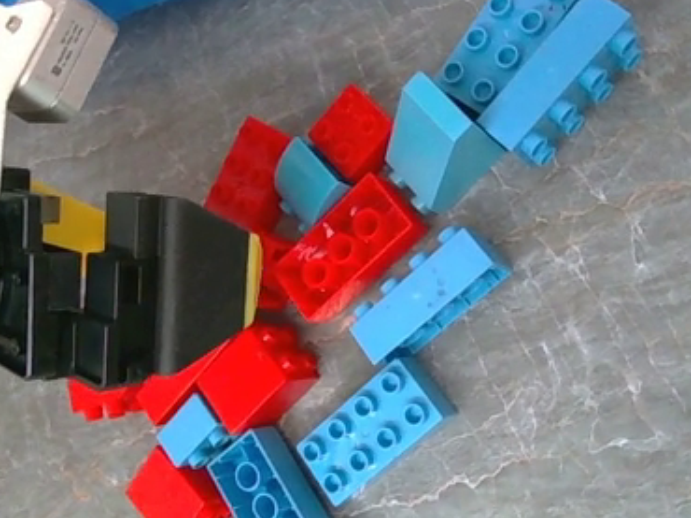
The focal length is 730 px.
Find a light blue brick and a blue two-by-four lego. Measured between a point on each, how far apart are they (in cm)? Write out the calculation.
Light blue brick: at (400, 406), depth ≈ 30.1 cm
Blue two-by-four lego: at (443, 285), depth ≈ 28.4 cm
Difference across the image ≈ 5.3 cm
Depth difference = 30.1 − 28.4 = 1.7 cm
Total distance = √(difference across the image² + depth difference²) = √(5.3² + 1.7²) = 5.6 cm
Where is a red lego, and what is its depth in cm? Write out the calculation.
Pixel: (352, 247)
Edge pixels: (296, 302), (401, 196)
Apparent size = √((401 − 296)² + (302 − 196)²) = 149 px
True size ≈ 6.7 cm
Distance = focal length × true size / apparent size = 730 × 6.7 / 149 = 32.8 cm
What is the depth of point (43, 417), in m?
0.428
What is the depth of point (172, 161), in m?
0.399
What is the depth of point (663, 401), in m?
0.271
